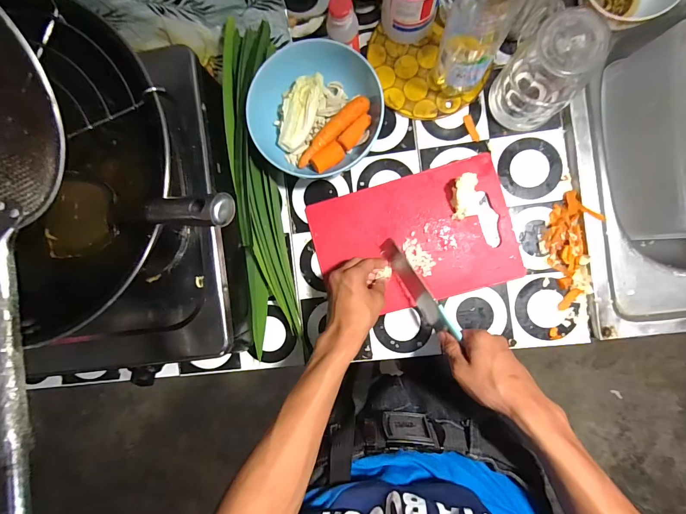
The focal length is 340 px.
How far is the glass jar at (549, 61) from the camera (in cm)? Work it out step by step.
Edge pixels: (598, 15), (498, 123)
Physical span ≈ 17.6 cm
Span in the image = √((598 − 498)² + (123 − 15)²) = 147 px
Distance from the camera = focal length × physical span / span in the image = 340 × 17.6 / 147 = 40.7 cm
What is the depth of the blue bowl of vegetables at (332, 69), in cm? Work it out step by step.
Edge pixels: (314, 38), (314, 179)
Physical span ≈ 19.1 cm
Span in the image = 179 − 38 = 141 px
Distance from the camera = focal length × physical span / span in the image = 340 × 19.1 / 141 = 46.1 cm
